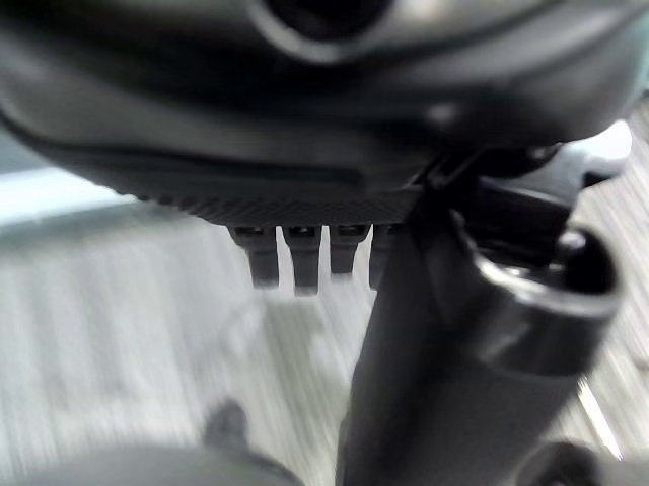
Is the spot at x=503, y=471 more distant from the camera than 3 cm? Reply YES or NO.
Answer: YES
What distance separates the spot at x=432, y=347 from the spot at x=275, y=175? Round it.
Answer: 5 cm
How far back from the lens is the spot at x=275, y=175? Round it.
Answer: 6 cm
I want to know how far the spot at x=124, y=367 is from the spot at x=391, y=351. Round it.
Answer: 61 cm
